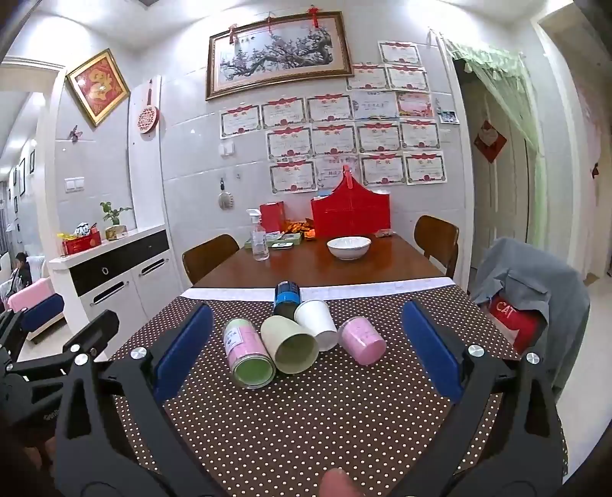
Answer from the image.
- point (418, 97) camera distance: 3.9 feet.
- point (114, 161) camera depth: 4.3 feet.
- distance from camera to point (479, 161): 6.0 feet.
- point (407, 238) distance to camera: 4.6 feet.
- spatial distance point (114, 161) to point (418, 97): 7.3 feet.
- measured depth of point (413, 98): 3.9 feet.
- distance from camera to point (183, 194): 4.9 feet.
